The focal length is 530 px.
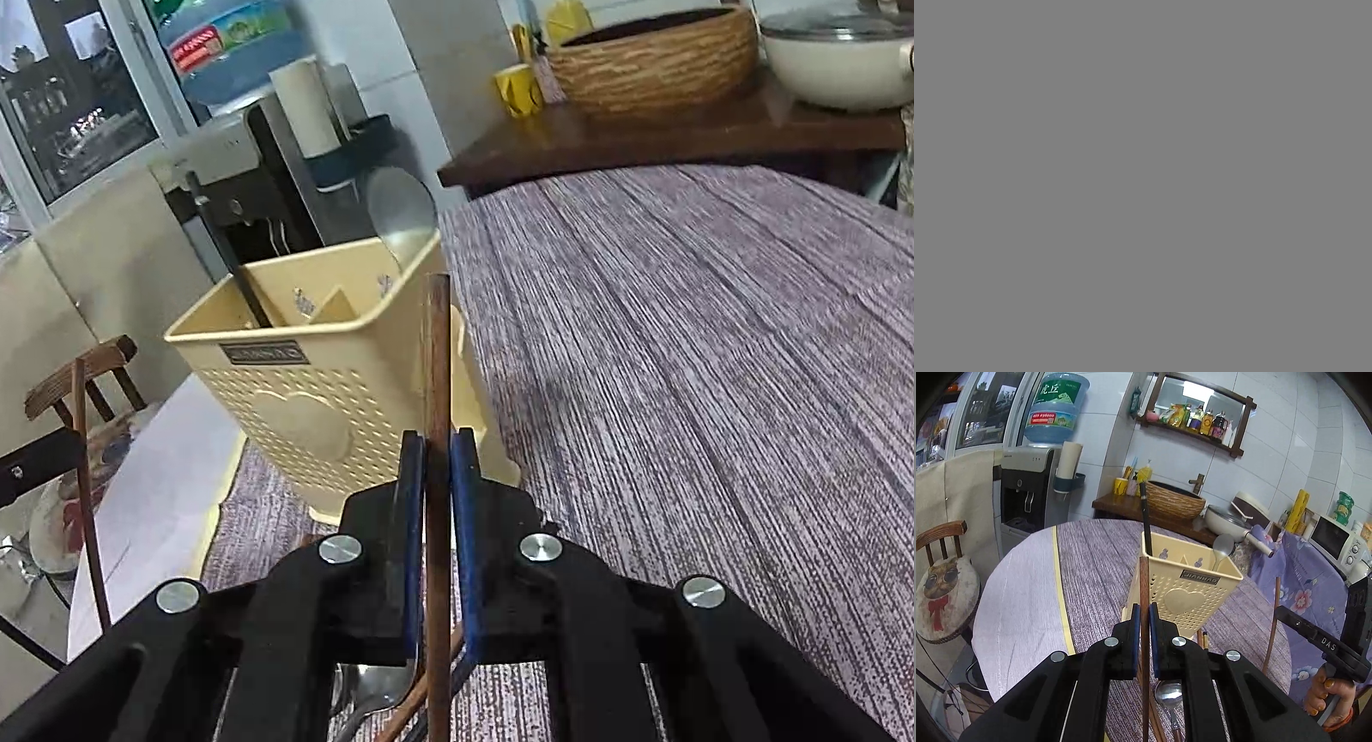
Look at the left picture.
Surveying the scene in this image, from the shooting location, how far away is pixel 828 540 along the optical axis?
0.191m

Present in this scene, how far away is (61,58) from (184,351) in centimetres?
107.6

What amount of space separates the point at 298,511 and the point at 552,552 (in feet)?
0.958

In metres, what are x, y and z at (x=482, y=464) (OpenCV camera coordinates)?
(0.013, 0.047, 0.260)

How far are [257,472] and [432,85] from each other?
78.9 centimetres

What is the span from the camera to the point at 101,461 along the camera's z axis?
689mm

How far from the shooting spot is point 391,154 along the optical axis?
3.277ft

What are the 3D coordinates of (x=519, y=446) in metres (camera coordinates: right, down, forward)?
(0.038, 0.046, 0.320)

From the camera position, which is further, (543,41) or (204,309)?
(543,41)

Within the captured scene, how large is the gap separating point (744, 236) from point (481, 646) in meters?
0.437

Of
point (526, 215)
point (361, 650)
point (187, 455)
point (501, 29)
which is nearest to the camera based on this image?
point (361, 650)

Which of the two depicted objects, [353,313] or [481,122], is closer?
[353,313]

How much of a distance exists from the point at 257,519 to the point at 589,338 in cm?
26.7

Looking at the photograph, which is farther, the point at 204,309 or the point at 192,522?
the point at 192,522

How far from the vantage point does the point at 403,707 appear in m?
0.204

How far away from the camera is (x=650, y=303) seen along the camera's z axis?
380 mm

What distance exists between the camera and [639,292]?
1.294ft

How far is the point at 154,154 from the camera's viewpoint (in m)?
0.937

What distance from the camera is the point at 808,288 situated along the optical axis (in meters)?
0.319

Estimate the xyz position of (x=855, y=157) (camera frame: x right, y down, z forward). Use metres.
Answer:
(0.561, -0.273, 0.532)

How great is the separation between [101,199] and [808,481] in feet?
3.744

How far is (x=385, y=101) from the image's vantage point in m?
0.915

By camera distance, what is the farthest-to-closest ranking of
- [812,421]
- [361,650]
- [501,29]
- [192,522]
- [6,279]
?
[501,29] → [6,279] → [192,522] → [812,421] → [361,650]
